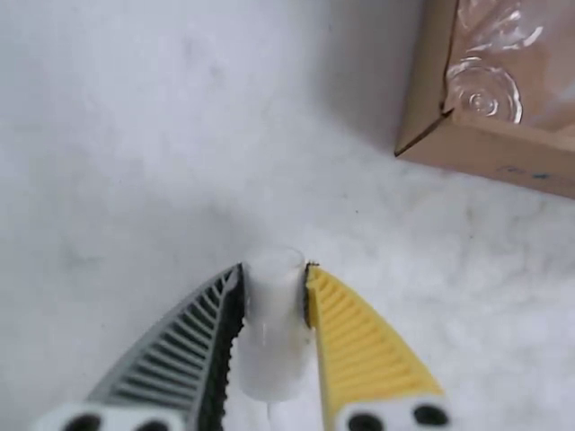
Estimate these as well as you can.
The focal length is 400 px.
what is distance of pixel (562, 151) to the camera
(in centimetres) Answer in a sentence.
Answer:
Pixel (562, 151) appears at a camera distance of 10.5 cm.
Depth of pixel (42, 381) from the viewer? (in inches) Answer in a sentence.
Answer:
Relative to the camera, pixel (42, 381) sits at a depth of 6.4 in.
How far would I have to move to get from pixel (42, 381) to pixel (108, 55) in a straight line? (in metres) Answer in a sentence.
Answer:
The actual distance between pixel (42, 381) and pixel (108, 55) is close to 0.138 m.
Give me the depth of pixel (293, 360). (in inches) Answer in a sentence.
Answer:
In camera coordinates, pixel (293, 360) has a depth of 5.4 in.
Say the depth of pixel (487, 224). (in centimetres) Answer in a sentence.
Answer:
The range from the camera to pixel (487, 224) is 16.1 cm.
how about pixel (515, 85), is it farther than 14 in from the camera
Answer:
no
